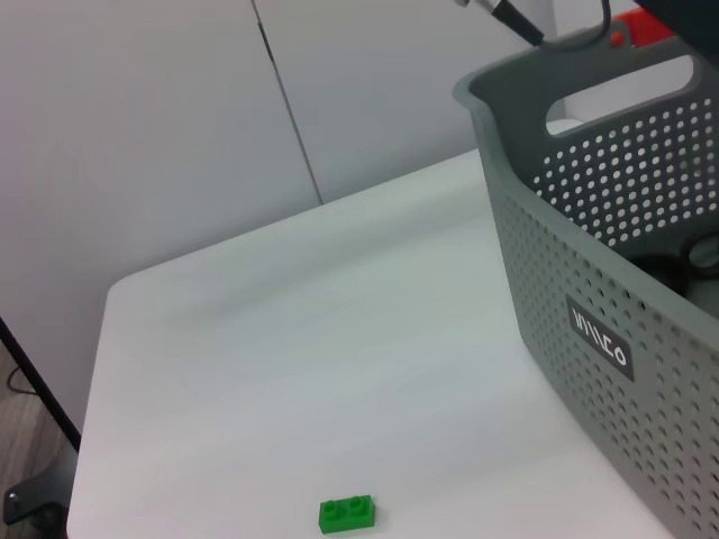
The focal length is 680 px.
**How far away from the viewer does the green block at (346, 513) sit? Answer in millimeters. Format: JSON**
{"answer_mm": 397}

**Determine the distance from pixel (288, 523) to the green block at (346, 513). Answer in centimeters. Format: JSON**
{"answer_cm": 4.2}

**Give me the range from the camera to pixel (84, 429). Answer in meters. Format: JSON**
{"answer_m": 0.560}

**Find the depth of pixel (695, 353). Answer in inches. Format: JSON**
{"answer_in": 9.8}

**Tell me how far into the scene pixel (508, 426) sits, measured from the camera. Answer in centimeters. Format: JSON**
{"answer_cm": 43.1}

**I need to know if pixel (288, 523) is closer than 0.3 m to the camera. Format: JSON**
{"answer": false}

